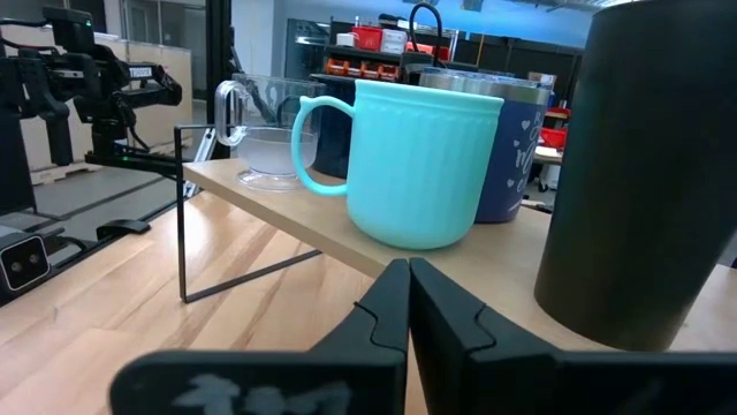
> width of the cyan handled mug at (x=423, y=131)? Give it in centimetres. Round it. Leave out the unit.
11
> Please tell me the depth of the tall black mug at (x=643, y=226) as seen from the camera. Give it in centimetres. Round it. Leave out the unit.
14
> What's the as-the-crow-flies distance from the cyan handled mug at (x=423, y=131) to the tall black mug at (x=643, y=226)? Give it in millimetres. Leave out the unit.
101
